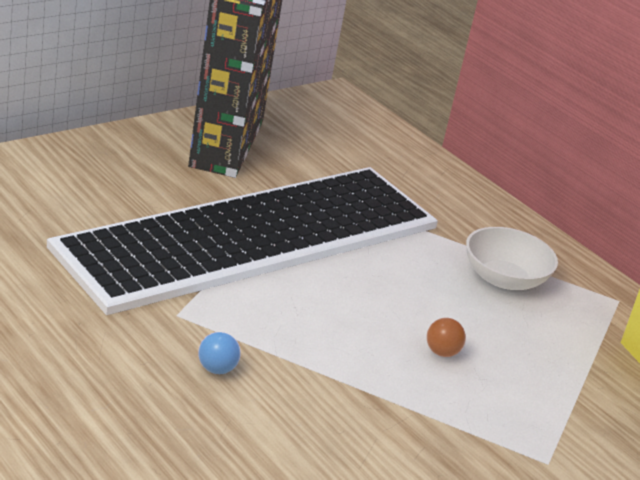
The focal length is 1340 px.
Query: camera to the bowl @ (x=510, y=257) distance pls
Tell me briefly.
Result: Roughly 5.0 ft.
Query: camera to the surface at (x=202, y=80) distance pls
Tell me briefly.
Result: Roughly 5.0 ft.
Query: camera to the keyboard @ (x=236, y=238) distance pls
Tell me briefly.
Result: Roughly 4.7 ft.
Query: camera to the ball @ (x=219, y=353) distance pls
Tell me briefly.
Result: Roughly 4.1 ft.
Query: camera to the surface at (x=241, y=288) distance pls
Tell me briefly.
Result: Roughly 4.6 ft.
Query: camera to the surface at (x=251, y=179) distance pls
Tell me briefly.
Result: Roughly 5.2 ft.
Query: Taking depth into account, what's the distance between the bowl @ (x=510, y=257) and the surface at (x=213, y=469)? Tell me briefly.
Result: Estimated: 1.7 ft.
Query: quick check: the surface at (x=288, y=438) or the surface at (x=3, y=211) closer to cam? Answer in a sentence.
Result: The surface at (x=288, y=438) is closer to the camera.
